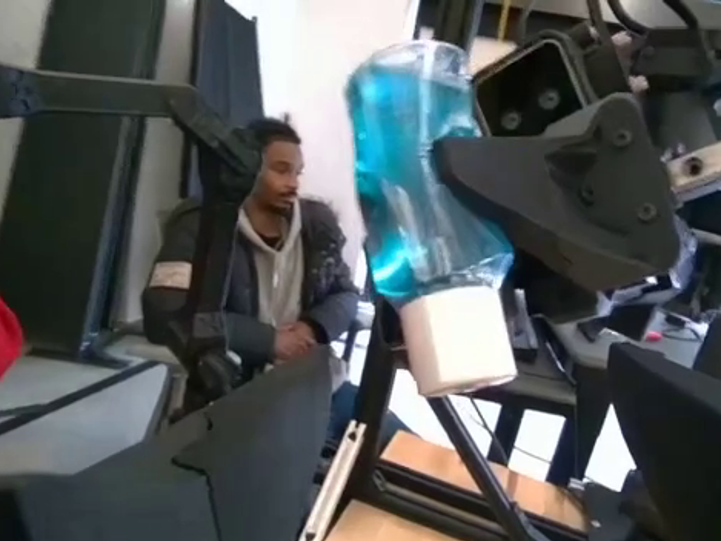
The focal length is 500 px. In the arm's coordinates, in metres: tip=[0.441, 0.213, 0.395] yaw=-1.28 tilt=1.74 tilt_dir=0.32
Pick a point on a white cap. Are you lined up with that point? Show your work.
White cap: at (460, 338)
Spot straight below the gripper: (479, 360)
Offset right in the image ≈ -0.007 m
Offset up in the image ≈ -0.008 m, after correcting for the viewing angle (in raw pixels, the point is above the landing spot)
Image right, in the arm's axes = (cos(yaw), sin(yaw)) = (cos(-1.28), sin(-1.28)) = (0.287, -0.958)
Image up, in the arm's axes = (-sin(yaw), cos(yaw)) = (0.958, 0.287)
Move = offset right × image right + offset up × image up = -0.007 × (0.287, -0.958) + (-0.008) × (0.958, 0.287) = (-0.010, 0.004) m
New position = tip + move = (0.441, 0.213) + (-0.010, 0.004) = (0.431, 0.217) m
Length of the move = √((-0.010)² + 0.004²) = 0.011 m
Lined up (within 0.02 m)? 0.011 < 0.02, so yes
